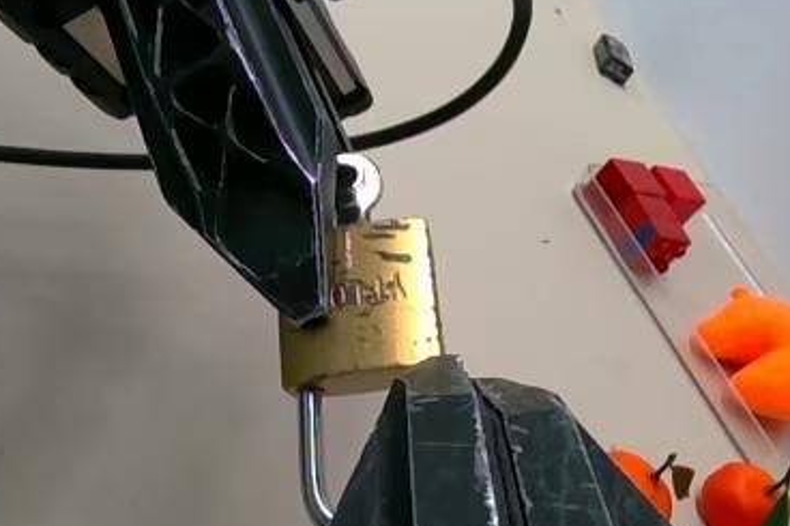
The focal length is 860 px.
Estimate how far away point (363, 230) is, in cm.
13.6
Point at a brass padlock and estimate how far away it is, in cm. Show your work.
Position in the image: (381, 329)
Opposite edges: (348, 225), (365, 392)
Apparent size = sqrt((365 - 348)^2 + (392 - 225)^2) = 168 px
True size: about 2.7 cm
Depth = focal length * true size / apparent size = 860 * 2.7 / 168 = 13.8 cm
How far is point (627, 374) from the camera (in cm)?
46.8
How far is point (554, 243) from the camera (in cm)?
51.3
